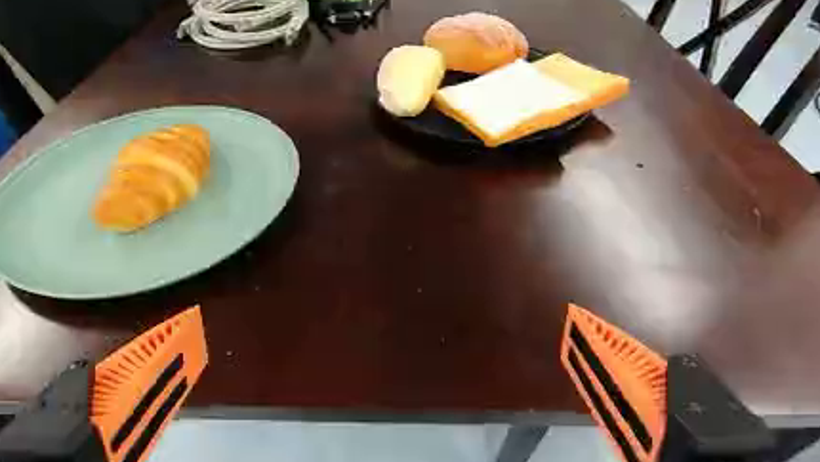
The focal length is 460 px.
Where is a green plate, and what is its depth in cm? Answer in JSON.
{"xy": [42, 243], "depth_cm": 35.2}
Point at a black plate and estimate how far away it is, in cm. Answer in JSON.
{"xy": [431, 125], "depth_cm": 47.6}
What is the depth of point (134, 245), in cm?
35.5
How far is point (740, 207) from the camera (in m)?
0.393
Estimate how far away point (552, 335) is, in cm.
30.0
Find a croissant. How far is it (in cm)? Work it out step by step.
Position in the image: (157, 172)
Edges: (94, 207), (209, 143)
Size in pixels = √((209 − 94)² + (207 − 143)²) = 132 px
Physical size ≈ 11.1 cm
Depth = focal length × physical size / size in pixels = 460 × 11.1 / 132 = 38.7 cm
